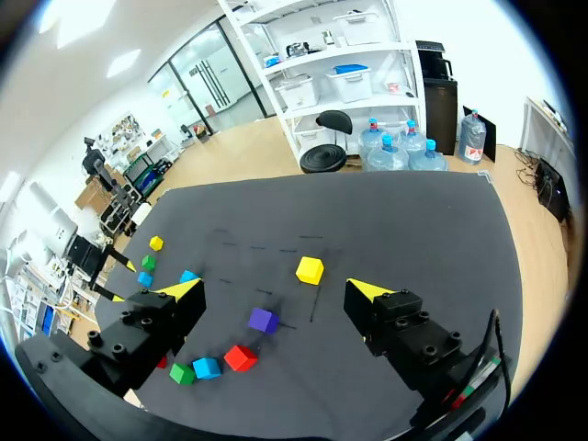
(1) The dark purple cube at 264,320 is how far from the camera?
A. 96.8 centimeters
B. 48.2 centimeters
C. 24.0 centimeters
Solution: C.
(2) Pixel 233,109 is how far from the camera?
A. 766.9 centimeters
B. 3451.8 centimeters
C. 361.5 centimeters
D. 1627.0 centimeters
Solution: C.
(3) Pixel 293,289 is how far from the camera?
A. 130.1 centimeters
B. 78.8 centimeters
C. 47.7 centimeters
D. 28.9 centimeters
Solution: D.
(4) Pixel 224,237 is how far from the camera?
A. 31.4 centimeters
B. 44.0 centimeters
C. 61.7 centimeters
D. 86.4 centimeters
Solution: B.
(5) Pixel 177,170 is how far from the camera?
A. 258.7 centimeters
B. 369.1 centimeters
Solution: B.
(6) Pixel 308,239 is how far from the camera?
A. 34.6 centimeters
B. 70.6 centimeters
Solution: A.
